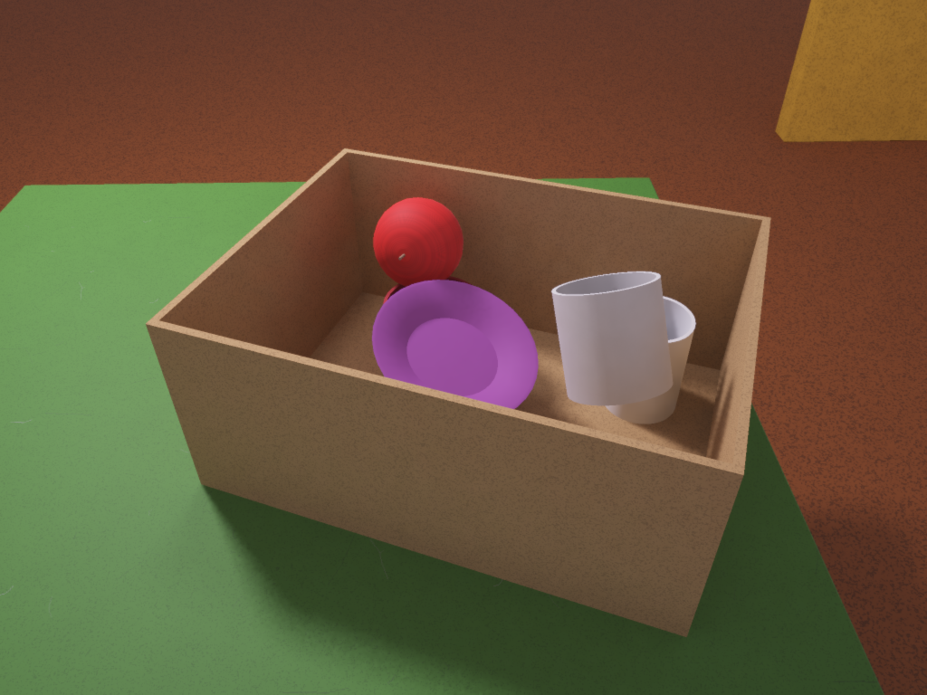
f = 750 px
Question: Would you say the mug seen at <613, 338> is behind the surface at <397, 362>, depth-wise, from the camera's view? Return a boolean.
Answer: false

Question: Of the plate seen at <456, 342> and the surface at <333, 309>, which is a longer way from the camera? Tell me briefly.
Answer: The surface at <333, 309>.

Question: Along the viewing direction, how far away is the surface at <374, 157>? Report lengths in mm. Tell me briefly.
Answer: Approximately 724 mm.

